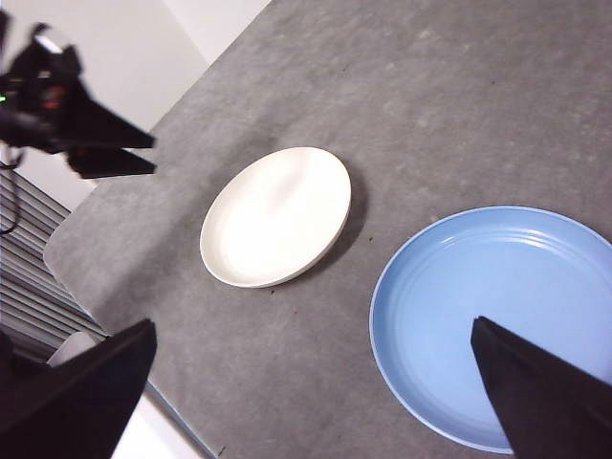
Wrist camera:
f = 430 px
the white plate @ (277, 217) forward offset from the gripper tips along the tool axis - 39.0 centimetres
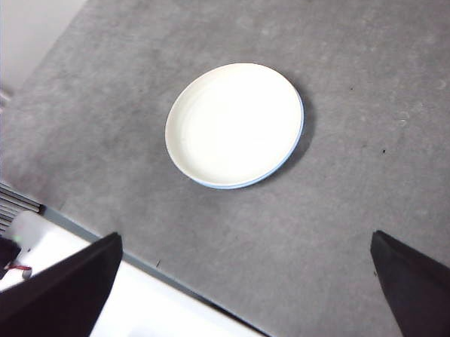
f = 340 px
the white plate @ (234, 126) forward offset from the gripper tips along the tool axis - 38.4 centimetres
